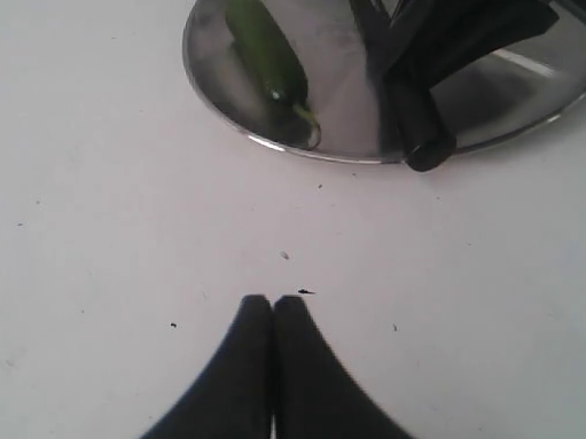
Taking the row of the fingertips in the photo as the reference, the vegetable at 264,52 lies above it.
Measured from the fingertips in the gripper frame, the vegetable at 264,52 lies 0.3 cm left, 3.0 cm up and 23.5 cm forward.
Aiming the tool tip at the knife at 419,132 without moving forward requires 7.0 cm right and 0.2 cm up.
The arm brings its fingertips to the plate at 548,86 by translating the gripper 14.9 cm right, 1.5 cm up and 20.2 cm forward.
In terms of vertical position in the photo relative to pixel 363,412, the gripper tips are further up.
